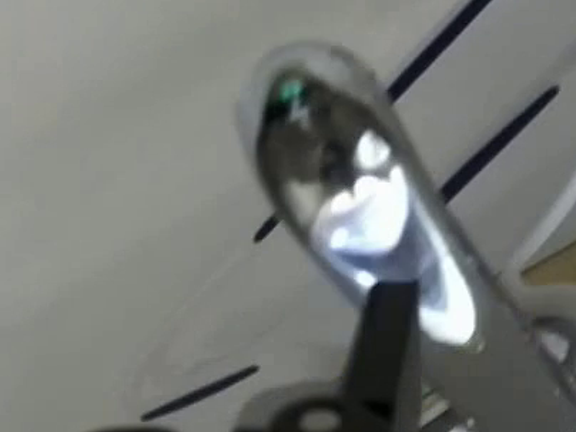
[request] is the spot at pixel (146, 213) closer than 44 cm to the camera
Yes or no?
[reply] No
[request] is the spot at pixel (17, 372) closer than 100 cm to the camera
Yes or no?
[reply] Yes
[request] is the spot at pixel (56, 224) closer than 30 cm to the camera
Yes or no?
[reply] No
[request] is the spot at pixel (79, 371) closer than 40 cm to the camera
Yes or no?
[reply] No
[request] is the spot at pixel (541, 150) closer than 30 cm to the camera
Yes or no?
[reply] No
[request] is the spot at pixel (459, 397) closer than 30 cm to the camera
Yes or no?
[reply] Yes
